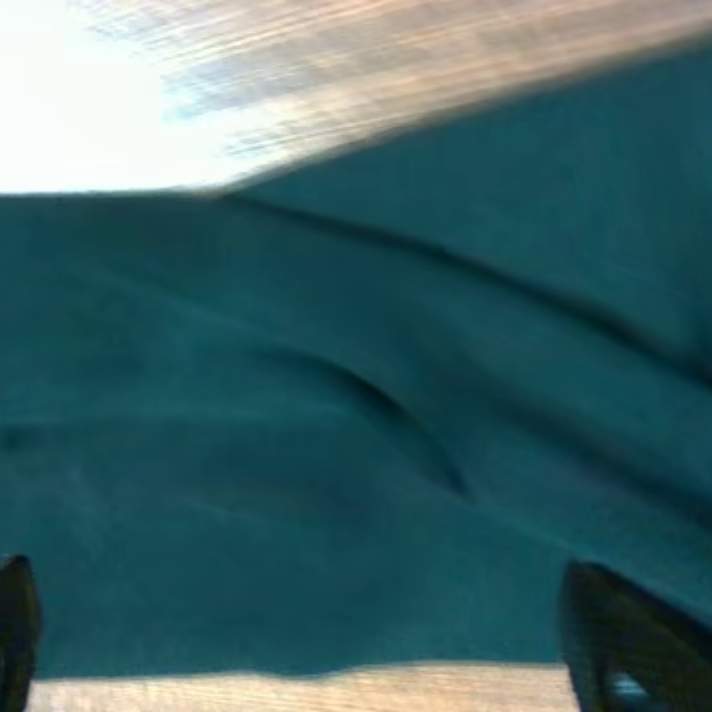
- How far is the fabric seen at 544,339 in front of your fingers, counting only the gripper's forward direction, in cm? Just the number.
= 6.8
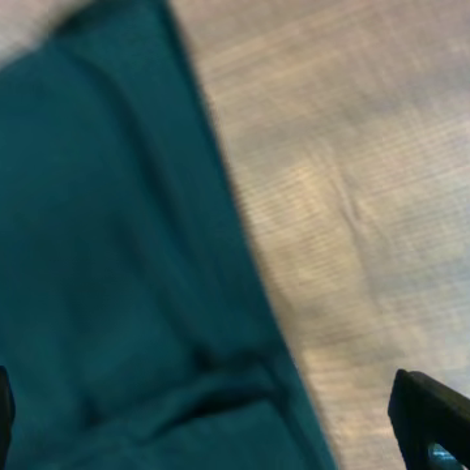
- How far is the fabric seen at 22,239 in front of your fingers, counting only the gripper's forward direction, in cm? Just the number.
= 8.8
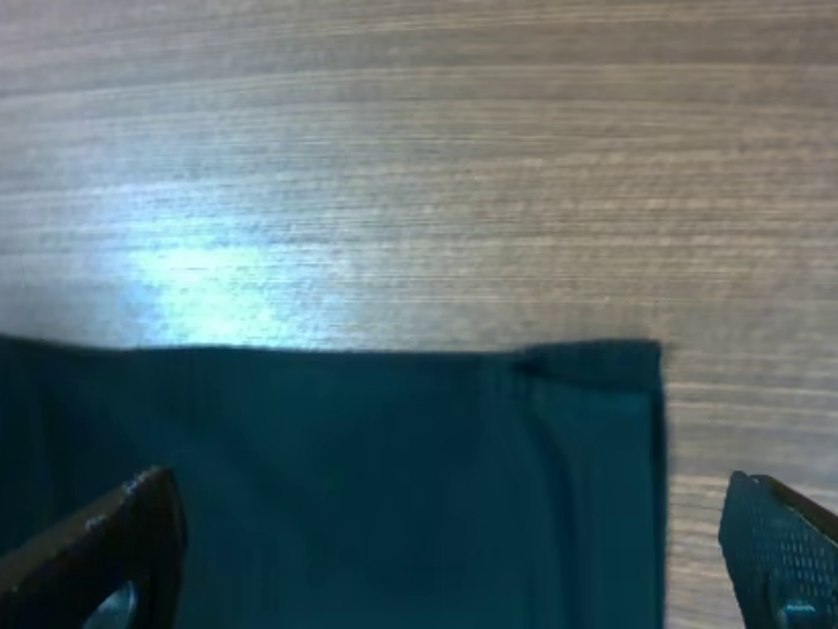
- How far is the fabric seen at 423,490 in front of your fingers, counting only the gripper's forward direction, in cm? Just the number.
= 8.8
